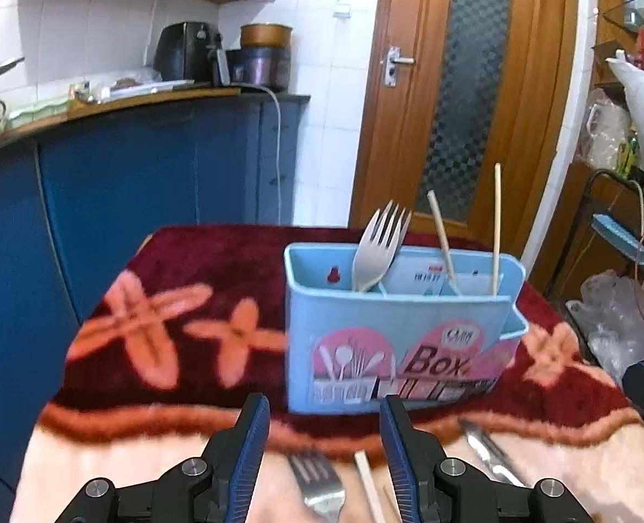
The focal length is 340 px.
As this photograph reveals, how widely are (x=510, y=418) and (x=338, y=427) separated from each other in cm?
14.9

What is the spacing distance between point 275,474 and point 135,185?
710mm

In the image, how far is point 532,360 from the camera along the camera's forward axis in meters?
0.32

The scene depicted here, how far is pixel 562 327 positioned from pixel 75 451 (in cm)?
52.7

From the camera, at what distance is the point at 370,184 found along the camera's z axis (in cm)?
145.9

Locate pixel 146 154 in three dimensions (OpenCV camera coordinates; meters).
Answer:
(-0.402, -0.261, 0.682)

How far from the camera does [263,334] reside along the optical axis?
0.30 m

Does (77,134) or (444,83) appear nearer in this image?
(77,134)

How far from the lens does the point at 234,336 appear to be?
290 millimetres

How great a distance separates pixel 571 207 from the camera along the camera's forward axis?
104.4 cm

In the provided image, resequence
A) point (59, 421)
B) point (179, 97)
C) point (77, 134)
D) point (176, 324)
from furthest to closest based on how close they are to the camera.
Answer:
point (179, 97), point (77, 134), point (176, 324), point (59, 421)

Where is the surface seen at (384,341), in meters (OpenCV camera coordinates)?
(0.038, 0.048, 0.199)

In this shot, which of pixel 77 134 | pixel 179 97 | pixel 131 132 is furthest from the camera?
pixel 179 97

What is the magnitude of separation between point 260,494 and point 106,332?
0.693 feet

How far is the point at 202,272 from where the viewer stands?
0.38 metres

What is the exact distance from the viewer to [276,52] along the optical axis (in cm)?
120.8

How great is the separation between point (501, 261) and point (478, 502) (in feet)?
0.80

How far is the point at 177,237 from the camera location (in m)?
0.45

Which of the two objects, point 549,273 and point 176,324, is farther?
point 549,273

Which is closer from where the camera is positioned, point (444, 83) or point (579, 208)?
point (579, 208)

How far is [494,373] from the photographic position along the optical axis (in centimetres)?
24.5

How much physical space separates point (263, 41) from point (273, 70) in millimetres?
144

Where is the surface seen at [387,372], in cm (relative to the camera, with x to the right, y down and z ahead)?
(4.4, 7.3, 21.2)
